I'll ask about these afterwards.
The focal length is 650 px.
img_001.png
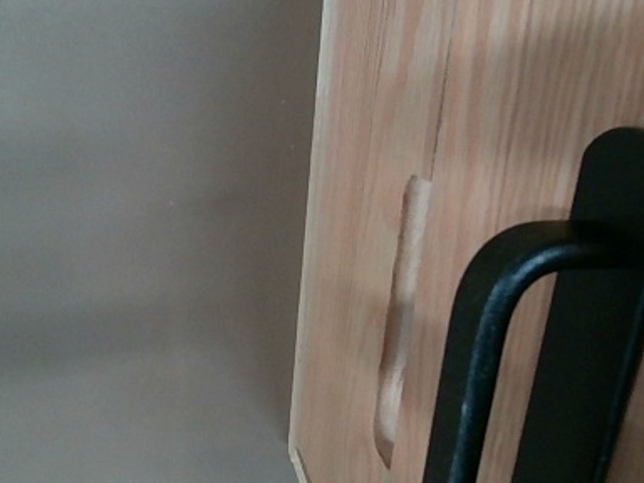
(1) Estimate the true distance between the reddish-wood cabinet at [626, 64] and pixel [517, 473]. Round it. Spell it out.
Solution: eleven centimetres
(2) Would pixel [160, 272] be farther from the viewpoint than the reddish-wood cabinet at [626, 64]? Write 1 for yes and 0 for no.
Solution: 1
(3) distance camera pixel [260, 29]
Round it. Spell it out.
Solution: thirty-five centimetres
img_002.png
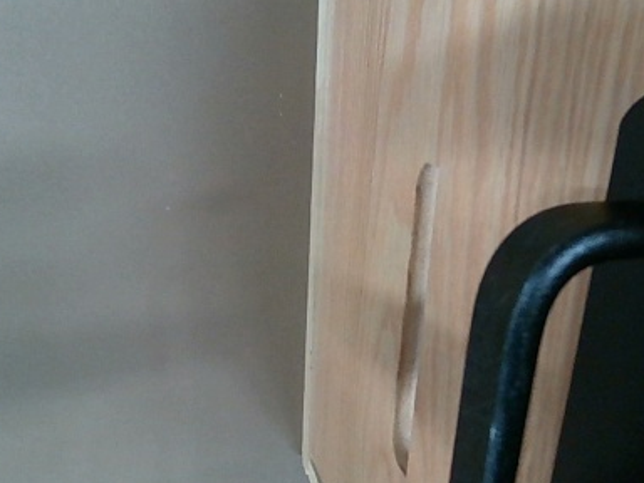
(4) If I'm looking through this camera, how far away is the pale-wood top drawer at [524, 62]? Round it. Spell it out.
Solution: seventeen centimetres
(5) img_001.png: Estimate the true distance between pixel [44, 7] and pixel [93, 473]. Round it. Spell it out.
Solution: twenty-eight centimetres
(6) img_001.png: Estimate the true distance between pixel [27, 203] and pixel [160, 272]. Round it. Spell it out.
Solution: eight centimetres
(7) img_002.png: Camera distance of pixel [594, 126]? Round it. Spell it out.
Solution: fourteen centimetres
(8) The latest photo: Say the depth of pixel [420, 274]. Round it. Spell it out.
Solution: twenty-four centimetres
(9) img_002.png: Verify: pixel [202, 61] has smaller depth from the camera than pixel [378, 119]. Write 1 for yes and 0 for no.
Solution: 0
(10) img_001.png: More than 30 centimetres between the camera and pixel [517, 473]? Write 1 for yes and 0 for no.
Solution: 0
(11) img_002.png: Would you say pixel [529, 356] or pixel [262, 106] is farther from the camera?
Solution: pixel [262, 106]
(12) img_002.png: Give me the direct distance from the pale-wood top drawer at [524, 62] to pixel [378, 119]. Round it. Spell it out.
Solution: eleven centimetres
